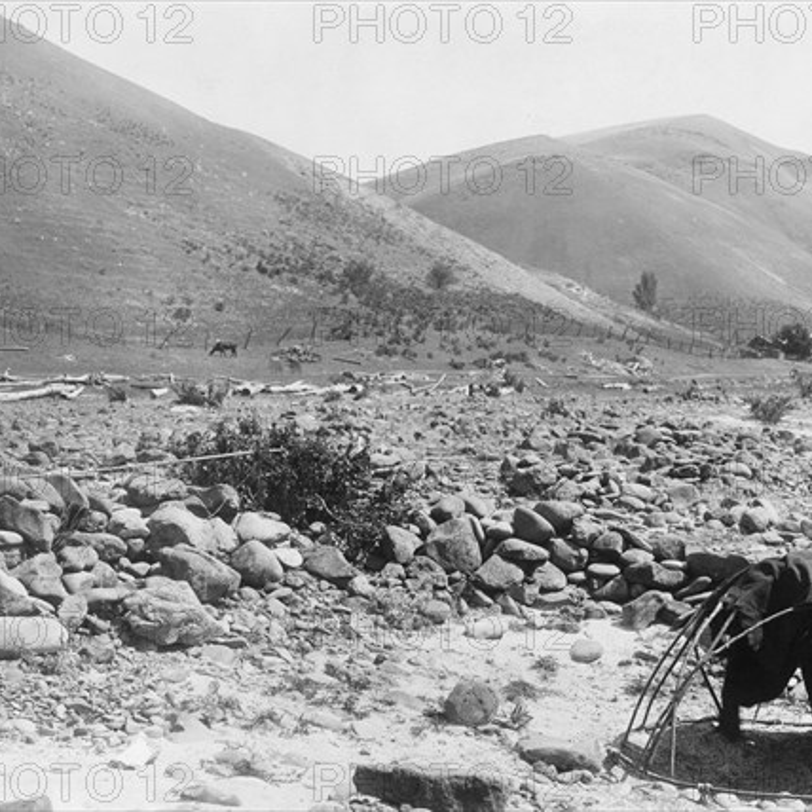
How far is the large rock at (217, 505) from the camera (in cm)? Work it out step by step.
Edge pixels: (208, 486), (231, 520)
Actual size ≈ 31.2 cm
Apparent size = √((231 − 208)² + (520 − 486)²) = 41 px
Focal length ≈ 1050 px
Distance = focal length × actual size ÷ apparent size = 1050 × 31.2 ÷ 41 = 799.0 cm
